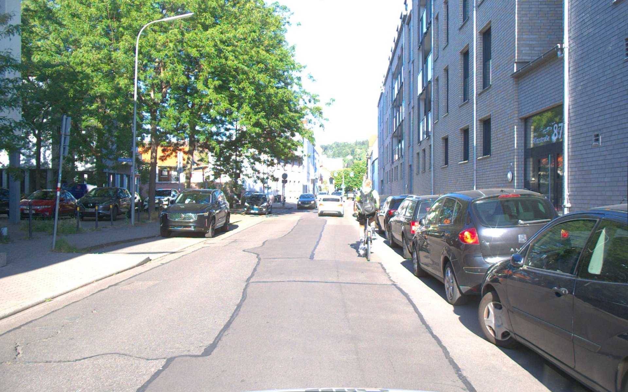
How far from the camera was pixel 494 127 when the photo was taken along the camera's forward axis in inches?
655

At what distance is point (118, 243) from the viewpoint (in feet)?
52.9

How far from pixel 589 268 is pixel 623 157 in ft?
21.4

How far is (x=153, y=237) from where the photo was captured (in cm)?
1934

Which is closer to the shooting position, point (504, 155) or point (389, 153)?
point (504, 155)

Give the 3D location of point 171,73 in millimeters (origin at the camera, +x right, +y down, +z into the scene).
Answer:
(-6491, -5022, 23254)

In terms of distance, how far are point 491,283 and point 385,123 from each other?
192 feet

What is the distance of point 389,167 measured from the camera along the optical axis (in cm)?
5731

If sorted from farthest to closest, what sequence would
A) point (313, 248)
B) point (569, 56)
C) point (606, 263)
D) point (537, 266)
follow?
point (313, 248), point (569, 56), point (537, 266), point (606, 263)

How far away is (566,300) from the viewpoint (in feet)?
13.4

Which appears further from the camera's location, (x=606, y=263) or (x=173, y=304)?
(x=173, y=304)

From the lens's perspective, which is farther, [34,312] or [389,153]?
[389,153]

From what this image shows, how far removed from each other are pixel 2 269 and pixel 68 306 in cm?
402

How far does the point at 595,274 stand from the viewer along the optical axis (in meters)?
3.75

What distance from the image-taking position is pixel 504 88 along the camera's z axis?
51.6 feet

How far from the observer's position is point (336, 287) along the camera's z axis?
864cm

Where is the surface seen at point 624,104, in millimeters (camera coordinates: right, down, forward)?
(5427, -1496, 9380)

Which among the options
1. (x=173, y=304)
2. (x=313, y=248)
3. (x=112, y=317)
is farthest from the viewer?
(x=313, y=248)

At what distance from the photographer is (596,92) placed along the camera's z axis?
407 inches

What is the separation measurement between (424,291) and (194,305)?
3.64 meters

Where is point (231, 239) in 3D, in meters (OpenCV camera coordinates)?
(-3.11, 1.59, 18.74)

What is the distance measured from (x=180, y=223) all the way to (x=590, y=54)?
14.2m

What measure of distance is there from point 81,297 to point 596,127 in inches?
386
